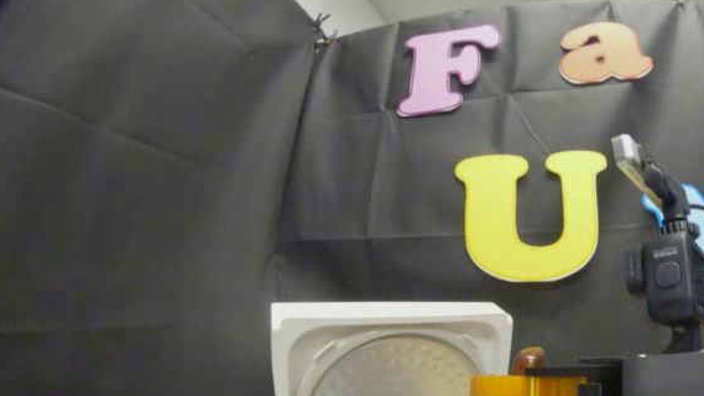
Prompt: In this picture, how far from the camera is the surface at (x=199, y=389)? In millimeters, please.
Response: 789 millimeters

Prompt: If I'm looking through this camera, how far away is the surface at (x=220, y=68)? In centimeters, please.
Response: 96.4 centimeters

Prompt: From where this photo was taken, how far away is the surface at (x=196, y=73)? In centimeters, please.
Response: 89.8 centimeters

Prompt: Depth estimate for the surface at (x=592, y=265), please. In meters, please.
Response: 0.710 meters

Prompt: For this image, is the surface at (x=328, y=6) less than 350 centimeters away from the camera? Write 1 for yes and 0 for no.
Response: 1

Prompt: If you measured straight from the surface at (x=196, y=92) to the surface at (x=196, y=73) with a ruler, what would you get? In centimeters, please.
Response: 5.4 centimeters

